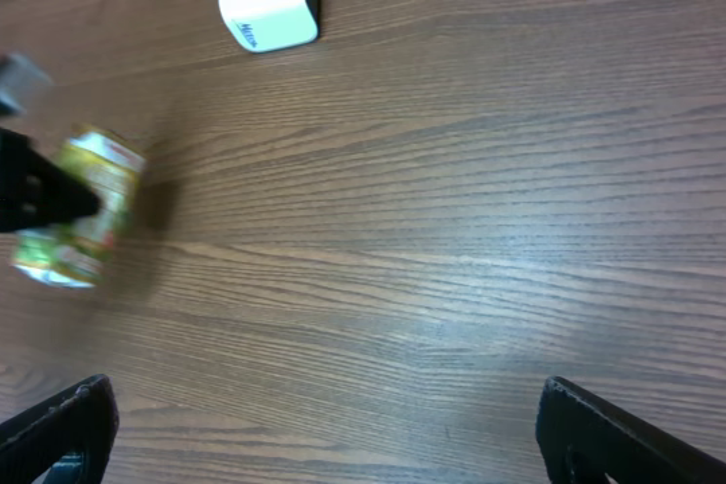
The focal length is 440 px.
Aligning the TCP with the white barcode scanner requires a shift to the left.
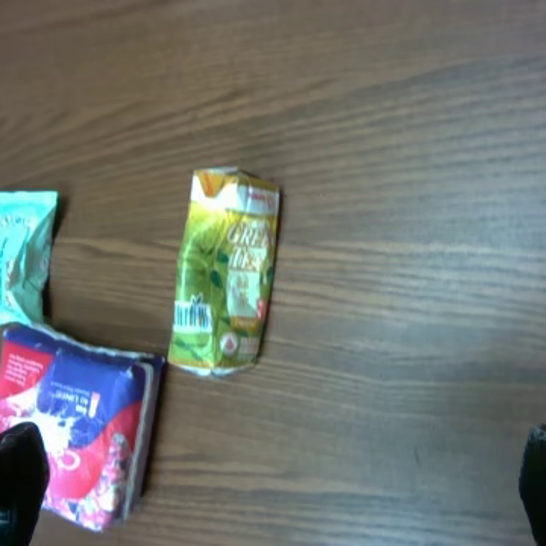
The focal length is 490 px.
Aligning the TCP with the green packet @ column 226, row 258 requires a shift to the left.
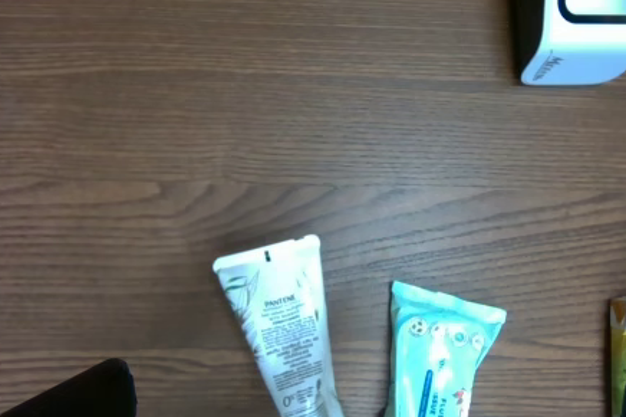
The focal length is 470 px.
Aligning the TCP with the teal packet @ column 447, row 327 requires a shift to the right.
